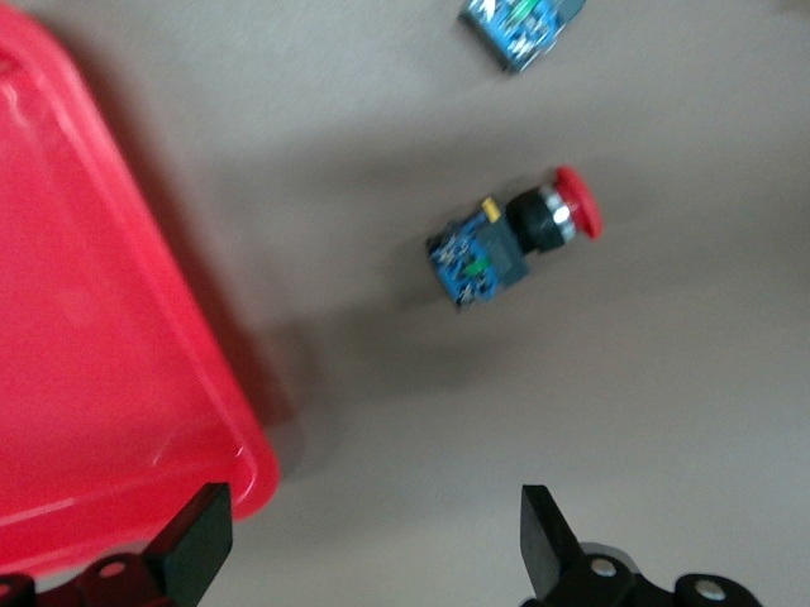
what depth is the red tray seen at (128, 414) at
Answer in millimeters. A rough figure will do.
277 mm

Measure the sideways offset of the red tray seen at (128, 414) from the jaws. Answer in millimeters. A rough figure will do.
149 mm to the left

